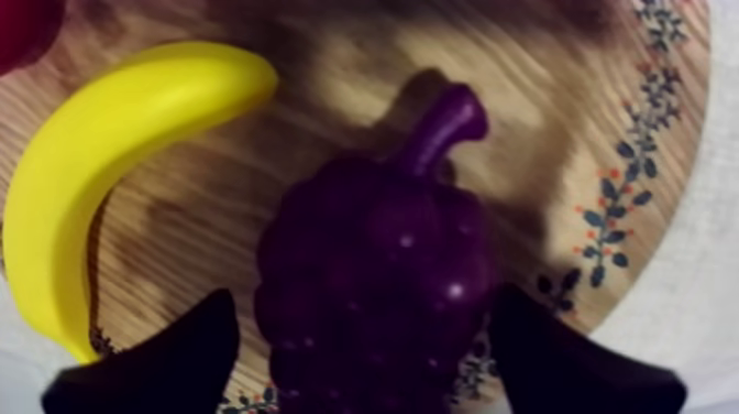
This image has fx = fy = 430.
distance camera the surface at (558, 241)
I'd estimate 0.13m.
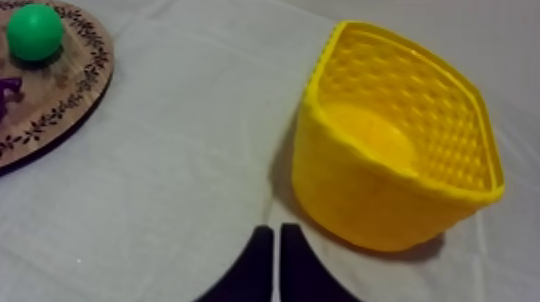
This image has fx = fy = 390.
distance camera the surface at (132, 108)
I'd estimate 0.37m.
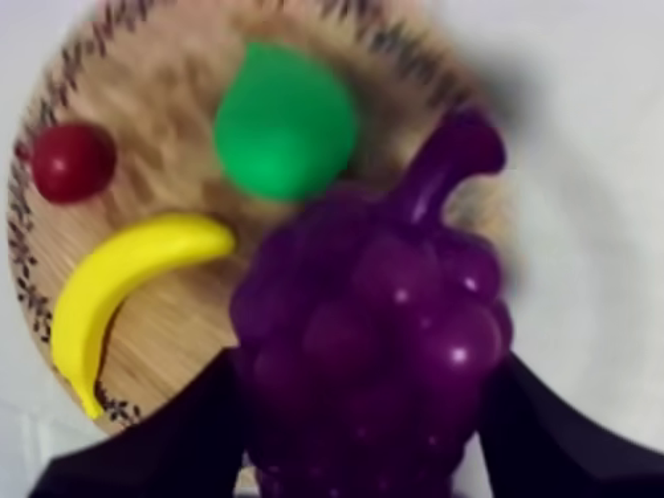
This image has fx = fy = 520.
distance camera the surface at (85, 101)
I'd estimate 0.28m.
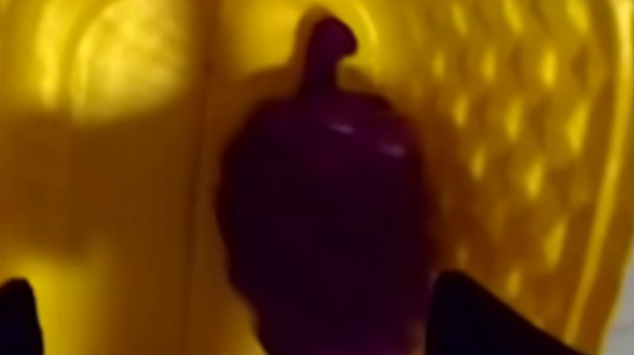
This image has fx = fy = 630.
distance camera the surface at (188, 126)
I'd estimate 0.17m.
